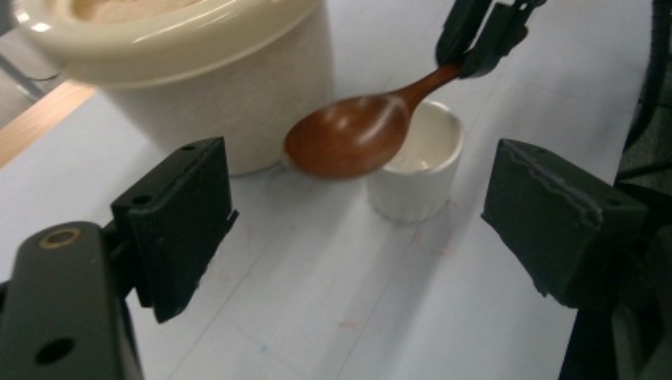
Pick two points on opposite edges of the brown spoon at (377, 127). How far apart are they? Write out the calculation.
Physical size ≈ 3.3 cm
Edge pixels: (367, 97), (388, 160)
Size in pixels = √((388 − 367)² + (160 − 97)²) = 66 px
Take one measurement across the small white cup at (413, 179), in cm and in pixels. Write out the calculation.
Physical size ≈ 8.3 cm
Edge pixels: (387, 216), (457, 119)
Size in pixels = √((457 − 387)² + (216 − 119)²) = 120 px
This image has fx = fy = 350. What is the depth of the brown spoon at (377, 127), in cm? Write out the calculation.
Distance = focal length × physical size / size in pixels = 350 × 3.3 / 66 = 17.5 cm
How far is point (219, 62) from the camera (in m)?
0.174
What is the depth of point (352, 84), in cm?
33.9
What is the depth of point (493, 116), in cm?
29.7
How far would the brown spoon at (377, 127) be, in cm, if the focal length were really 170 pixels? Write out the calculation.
Distance = focal length × physical size / size in pixels = 170 × 3.3 / 66 = 8.5 cm
